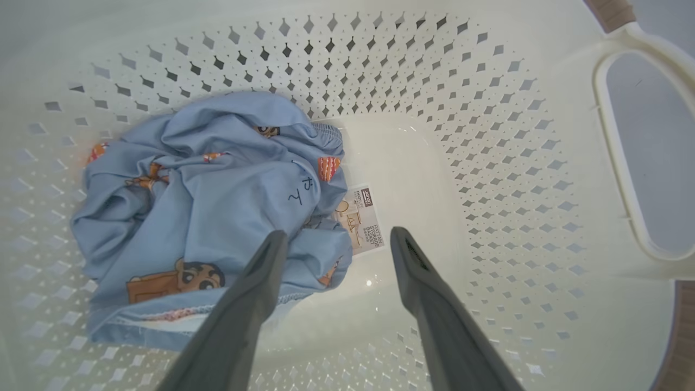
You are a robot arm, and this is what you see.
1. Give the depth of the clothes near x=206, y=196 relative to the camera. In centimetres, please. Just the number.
14.0
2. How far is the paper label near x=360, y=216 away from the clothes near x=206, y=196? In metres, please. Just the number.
0.113
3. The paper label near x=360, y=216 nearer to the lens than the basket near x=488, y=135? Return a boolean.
False
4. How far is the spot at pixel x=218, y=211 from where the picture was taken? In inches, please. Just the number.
5.6
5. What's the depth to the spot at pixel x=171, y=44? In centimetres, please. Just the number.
11.3
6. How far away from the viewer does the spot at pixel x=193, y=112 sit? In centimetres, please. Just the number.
14.7
